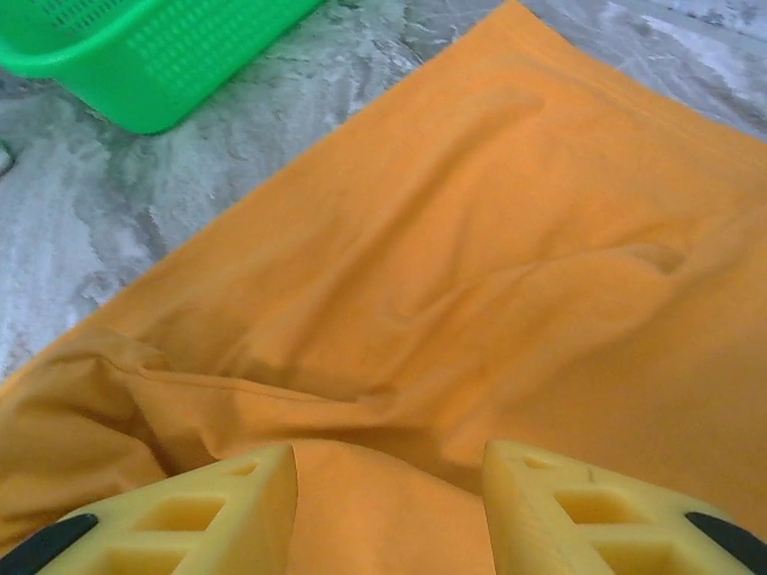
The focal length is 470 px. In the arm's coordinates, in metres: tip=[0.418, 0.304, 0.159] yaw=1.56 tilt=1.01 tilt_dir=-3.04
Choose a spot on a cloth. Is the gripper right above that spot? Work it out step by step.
Cloth: at (518, 254)
Going straight down, the gripper lands at: (440, 517)
Error right in the image ≈ 0.053 m
Error up in the image ≈ 0.135 m
Image right, in the arm's axes = (cos(yaw), sin(yaw)) = (cos(1.56), sin(1.56)) = (0.011, 1.000)
Image up, in the arm's axes = (-sin(yaw), cos(yaw)) = (-1.000, 0.011)
Move = error right × image right + error up × image up = 0.053 × (0.011, 1.000) + 0.135 × (-1.000, 0.011) = (-0.134, 0.054) m
Target = tip + move = (0.418, 0.304) + (-0.134, 0.054) = (0.284, 0.358) m
Distance to move = √((-0.134)² + 0.054²) = 0.144 m
Lined up (within 0.02 m)? 0.144 ≥ 0.02, so no
